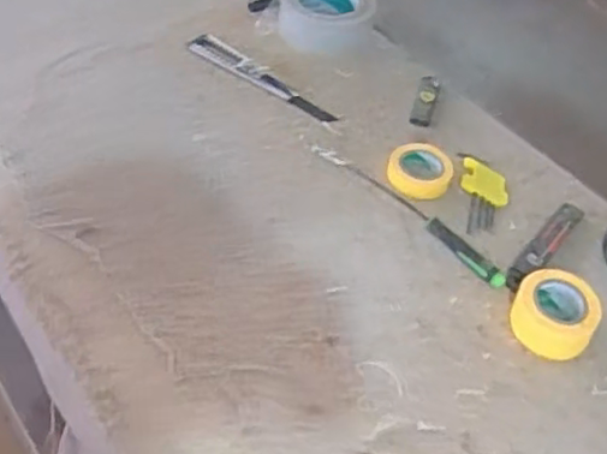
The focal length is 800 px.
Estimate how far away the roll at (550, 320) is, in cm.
66.9
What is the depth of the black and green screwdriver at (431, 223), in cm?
76.0
